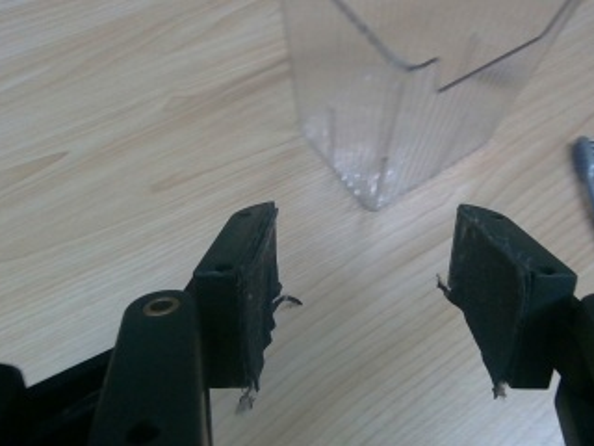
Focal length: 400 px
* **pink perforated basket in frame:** no
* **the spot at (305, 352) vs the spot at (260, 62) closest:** spot at (305, 352)
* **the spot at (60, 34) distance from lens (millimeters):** 311
